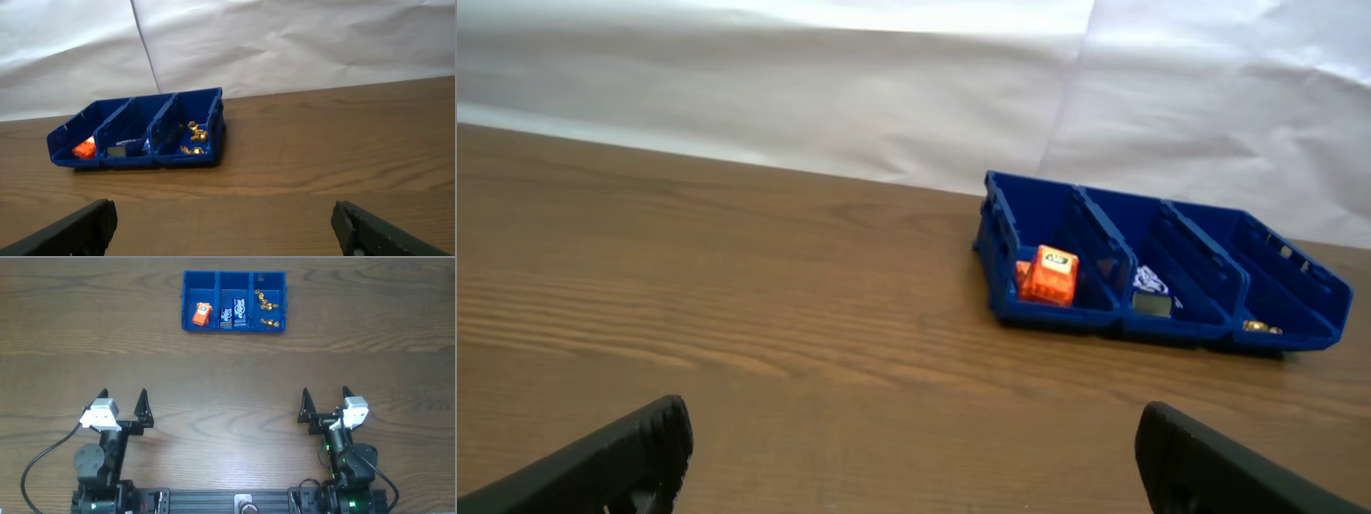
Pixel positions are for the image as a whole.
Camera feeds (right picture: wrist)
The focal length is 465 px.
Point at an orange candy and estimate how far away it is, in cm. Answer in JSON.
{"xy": [1049, 274], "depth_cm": 39.4}
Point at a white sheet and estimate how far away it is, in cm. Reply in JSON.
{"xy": [887, 72], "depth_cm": 53.5}
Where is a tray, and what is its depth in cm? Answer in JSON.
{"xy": [1257, 246], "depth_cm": 47.5}
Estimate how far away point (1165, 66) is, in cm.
53.9
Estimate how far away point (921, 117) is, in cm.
56.5
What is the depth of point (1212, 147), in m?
0.595
